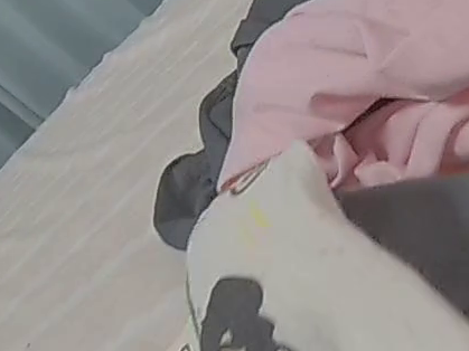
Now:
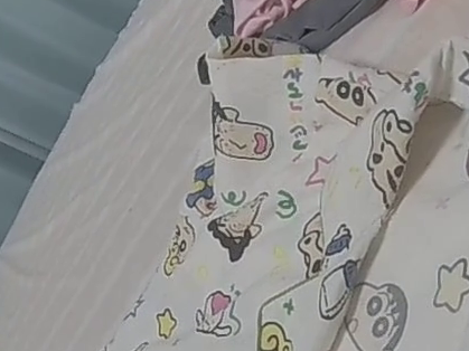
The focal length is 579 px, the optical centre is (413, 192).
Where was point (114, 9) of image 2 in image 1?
out of view
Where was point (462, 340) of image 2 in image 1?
out of view
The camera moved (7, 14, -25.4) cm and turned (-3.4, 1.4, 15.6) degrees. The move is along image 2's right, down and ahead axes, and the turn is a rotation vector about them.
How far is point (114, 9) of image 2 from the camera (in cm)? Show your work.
In image 1: out of view, so can't triangulate
Estimated depth ≈ 146.0 cm
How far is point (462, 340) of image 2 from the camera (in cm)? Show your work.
In image 1: out of view, so can't triangulate
Estimated depth ≈ 23.0 cm
